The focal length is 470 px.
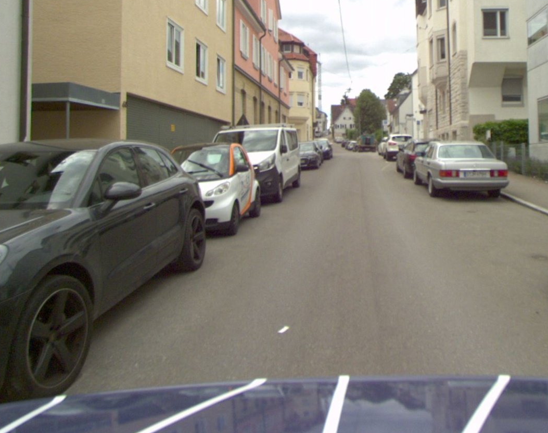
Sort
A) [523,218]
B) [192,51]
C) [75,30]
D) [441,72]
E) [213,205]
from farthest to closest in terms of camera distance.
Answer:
[441,72] > [192,51] > [75,30] > [523,218] > [213,205]

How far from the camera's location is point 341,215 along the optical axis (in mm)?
10057

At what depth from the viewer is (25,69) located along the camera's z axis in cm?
853

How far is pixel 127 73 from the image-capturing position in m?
12.3

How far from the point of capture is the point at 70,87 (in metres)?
12.2

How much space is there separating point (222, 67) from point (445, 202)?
12.9m

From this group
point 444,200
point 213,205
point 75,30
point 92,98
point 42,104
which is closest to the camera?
point 213,205

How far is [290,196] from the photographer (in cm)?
1390

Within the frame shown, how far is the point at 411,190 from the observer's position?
13786 millimetres

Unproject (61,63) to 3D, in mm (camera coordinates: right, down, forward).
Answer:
(-5157, -3831, 12168)

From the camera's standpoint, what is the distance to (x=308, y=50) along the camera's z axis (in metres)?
55.6

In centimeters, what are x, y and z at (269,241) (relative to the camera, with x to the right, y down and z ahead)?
(-2, 38, 814)

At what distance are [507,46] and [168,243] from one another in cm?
2225

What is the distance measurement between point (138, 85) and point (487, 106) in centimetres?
1841

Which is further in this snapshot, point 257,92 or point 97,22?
point 257,92

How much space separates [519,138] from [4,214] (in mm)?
20119

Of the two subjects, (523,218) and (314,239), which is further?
(523,218)

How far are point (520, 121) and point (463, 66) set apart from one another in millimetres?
5393

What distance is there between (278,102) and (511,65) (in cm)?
1695

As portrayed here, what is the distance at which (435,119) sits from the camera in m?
32.1

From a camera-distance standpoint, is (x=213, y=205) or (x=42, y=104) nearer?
(x=213, y=205)

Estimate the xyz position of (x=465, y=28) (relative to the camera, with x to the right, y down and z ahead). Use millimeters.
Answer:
(10283, -9962, 23031)

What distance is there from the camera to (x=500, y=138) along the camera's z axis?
19682 millimetres
